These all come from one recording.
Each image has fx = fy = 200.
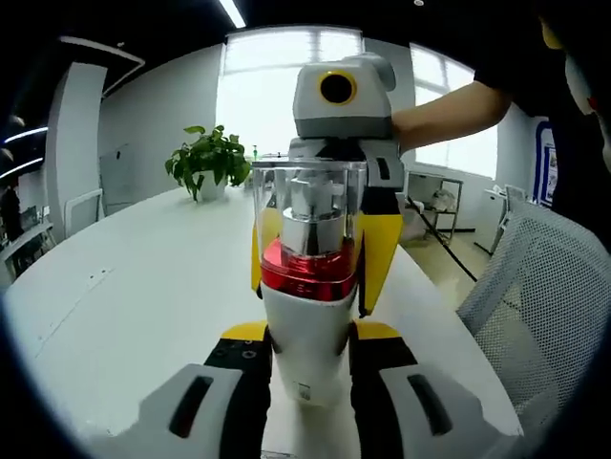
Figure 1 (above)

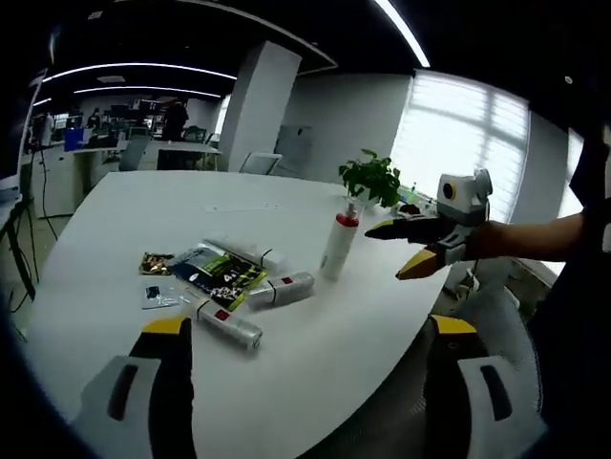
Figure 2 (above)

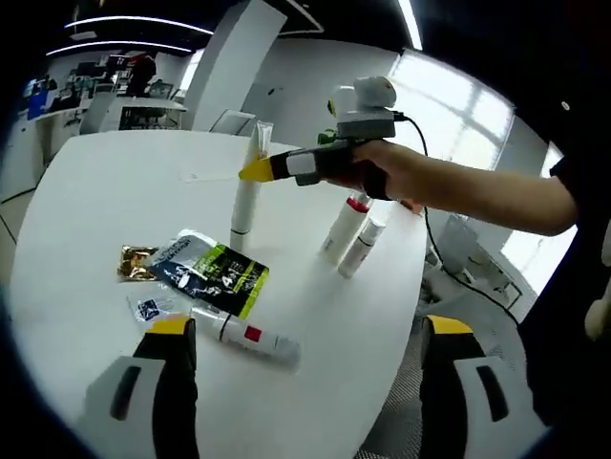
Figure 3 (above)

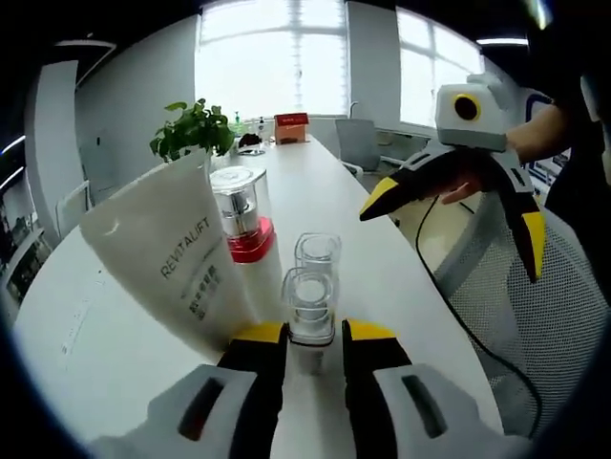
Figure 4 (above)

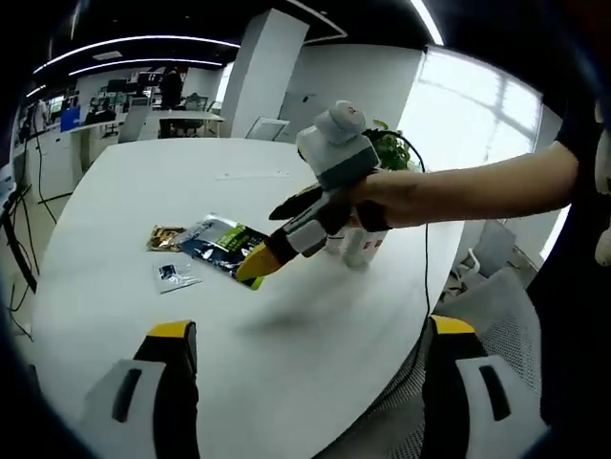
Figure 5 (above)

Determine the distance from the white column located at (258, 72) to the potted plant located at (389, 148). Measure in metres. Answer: 2.39
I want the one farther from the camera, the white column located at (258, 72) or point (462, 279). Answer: white column located at (258, 72)
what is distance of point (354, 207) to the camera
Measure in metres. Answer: 0.22
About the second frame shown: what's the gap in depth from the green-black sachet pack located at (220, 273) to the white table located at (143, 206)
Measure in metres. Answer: 0.13
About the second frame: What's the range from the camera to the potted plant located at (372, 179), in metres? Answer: 1.02
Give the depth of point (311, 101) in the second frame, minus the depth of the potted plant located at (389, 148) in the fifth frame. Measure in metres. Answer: 2.32
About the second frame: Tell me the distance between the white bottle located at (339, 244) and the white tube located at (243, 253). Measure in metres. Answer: 0.19
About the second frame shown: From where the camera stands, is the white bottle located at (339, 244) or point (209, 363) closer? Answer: point (209, 363)
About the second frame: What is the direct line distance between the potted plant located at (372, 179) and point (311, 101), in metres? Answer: 3.10
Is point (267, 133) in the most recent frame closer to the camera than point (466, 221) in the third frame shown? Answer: yes
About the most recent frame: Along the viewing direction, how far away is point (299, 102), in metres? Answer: 3.22
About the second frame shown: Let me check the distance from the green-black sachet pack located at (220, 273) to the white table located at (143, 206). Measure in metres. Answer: 0.39
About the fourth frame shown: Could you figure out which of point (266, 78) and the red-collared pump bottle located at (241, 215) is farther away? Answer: point (266, 78)
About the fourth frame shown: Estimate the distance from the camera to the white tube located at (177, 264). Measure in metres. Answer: 0.06
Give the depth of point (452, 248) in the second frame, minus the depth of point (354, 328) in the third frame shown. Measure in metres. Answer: -0.08
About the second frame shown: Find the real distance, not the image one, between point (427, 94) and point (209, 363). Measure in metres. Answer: 3.17
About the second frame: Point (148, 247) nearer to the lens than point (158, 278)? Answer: no
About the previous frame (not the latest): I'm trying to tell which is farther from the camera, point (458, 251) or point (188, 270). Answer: point (458, 251)
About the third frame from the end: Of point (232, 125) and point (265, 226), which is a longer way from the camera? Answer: point (232, 125)
